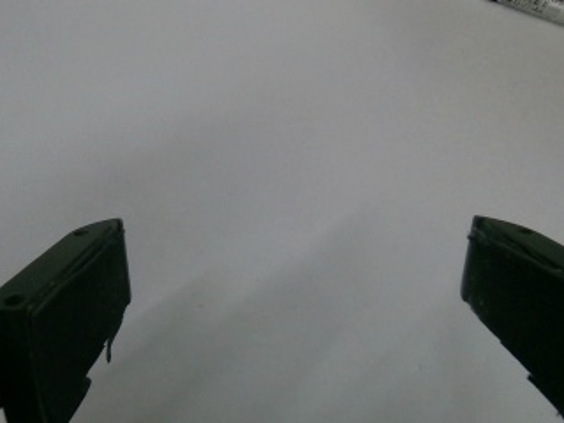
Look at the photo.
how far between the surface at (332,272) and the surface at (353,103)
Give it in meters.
0.091 m
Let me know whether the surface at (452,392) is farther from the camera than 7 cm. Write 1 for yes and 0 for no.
1
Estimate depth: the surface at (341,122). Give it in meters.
0.179 m
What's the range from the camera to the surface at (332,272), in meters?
0.137 m
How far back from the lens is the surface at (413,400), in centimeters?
11.8 cm
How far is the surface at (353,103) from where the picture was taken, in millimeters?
187 mm
